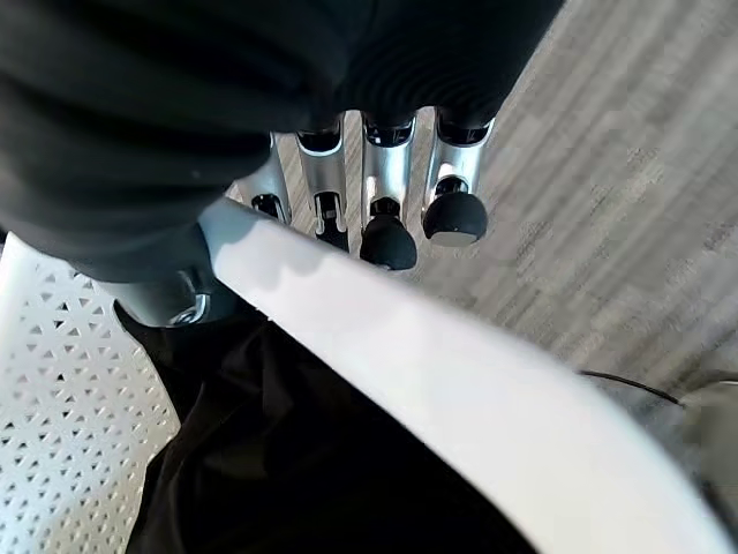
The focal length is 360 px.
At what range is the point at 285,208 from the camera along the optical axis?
137 mm

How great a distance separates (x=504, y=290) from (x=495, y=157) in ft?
0.91

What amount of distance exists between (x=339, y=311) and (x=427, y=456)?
0.06m

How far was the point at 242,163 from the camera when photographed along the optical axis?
0.210 ft

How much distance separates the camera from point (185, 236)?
0.270 feet

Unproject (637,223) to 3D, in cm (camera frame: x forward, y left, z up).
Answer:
(59.6, -46.7, 11.6)

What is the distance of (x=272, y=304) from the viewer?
0.08 metres

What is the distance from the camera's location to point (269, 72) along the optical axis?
0.05 m

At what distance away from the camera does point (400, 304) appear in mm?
68

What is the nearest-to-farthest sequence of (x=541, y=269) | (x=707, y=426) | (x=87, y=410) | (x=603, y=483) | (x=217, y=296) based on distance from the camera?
(x=603, y=483) < (x=217, y=296) < (x=87, y=410) < (x=707, y=426) < (x=541, y=269)

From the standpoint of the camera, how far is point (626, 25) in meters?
0.61

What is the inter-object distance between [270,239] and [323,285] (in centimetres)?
1.9

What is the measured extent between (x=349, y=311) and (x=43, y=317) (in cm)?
15.8

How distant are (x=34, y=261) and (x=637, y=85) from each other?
818 millimetres

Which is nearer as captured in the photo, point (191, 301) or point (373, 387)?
point (373, 387)

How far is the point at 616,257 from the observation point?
0.61 metres

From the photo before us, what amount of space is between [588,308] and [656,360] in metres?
0.12

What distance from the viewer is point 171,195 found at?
0.206 feet

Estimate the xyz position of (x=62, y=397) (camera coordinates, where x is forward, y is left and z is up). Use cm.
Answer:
(17.1, 13.6, -4.9)

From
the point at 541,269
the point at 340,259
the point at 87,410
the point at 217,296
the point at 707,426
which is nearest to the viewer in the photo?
the point at 340,259

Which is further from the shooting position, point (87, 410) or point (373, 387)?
point (87, 410)

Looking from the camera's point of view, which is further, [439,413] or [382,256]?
[382,256]

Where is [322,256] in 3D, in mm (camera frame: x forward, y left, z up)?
(77, 6, 8)
